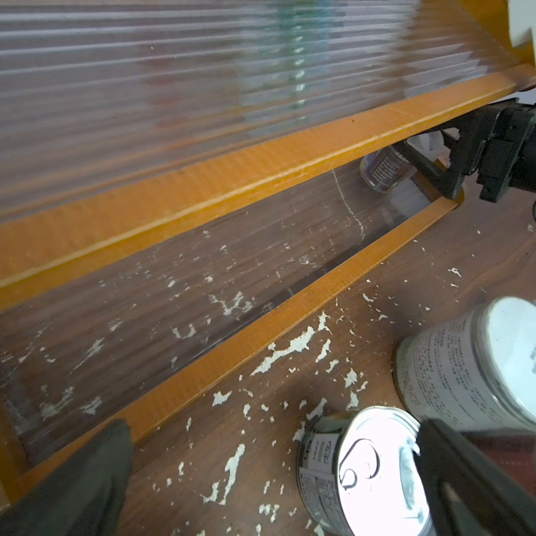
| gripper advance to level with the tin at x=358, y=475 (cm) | 4.1 |
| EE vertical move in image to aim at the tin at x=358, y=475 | down |
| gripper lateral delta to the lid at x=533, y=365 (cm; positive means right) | 17.4 |
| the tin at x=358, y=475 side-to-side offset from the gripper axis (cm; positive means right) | 5.0 |
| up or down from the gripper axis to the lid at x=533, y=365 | down |
